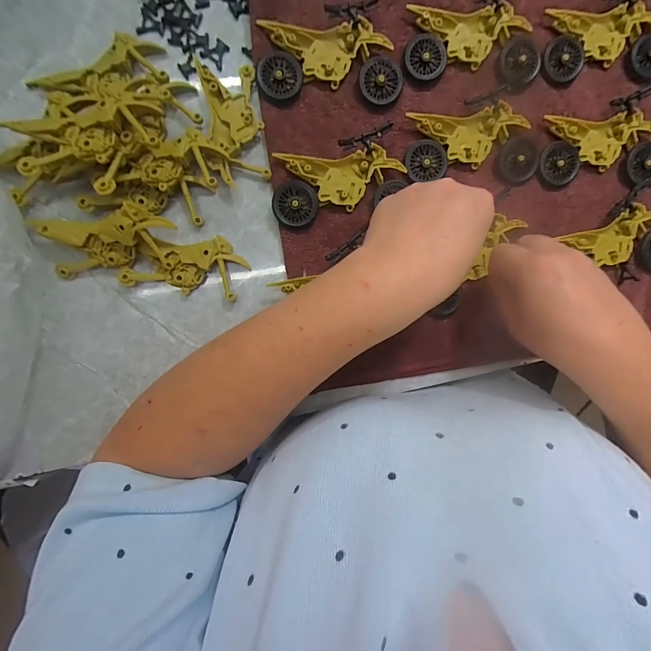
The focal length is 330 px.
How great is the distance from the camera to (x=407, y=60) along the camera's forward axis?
0.280 metres

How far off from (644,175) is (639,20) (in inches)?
5.36

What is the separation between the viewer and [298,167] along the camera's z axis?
0.890 feet

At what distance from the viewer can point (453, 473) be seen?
0.187 m

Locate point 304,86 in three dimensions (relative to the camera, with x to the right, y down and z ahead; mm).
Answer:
(-18, -200, 276)

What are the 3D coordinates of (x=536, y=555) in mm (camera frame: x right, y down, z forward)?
(98, 107, 153)

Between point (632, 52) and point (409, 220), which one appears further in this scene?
point (632, 52)

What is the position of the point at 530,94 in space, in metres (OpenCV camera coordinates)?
(0.183, -0.207, 0.294)

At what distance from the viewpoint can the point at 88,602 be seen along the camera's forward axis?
15.6 centimetres

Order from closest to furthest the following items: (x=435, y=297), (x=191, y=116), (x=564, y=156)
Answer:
(x=435, y=297) < (x=191, y=116) < (x=564, y=156)

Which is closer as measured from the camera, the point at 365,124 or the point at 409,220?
the point at 409,220

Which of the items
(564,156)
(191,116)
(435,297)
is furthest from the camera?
(564,156)

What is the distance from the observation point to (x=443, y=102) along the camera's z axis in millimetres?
289

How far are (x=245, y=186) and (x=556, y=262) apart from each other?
0.242m

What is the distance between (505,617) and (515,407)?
13.4cm

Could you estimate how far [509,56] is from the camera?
288mm

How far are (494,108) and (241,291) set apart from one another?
0.877ft

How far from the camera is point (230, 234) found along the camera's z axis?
0.279 meters

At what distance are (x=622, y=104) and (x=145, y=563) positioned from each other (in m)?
0.495

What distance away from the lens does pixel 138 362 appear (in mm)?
279

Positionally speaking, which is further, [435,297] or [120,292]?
[120,292]

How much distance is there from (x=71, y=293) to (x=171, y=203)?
4.38 inches

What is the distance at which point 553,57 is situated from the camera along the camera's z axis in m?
0.292
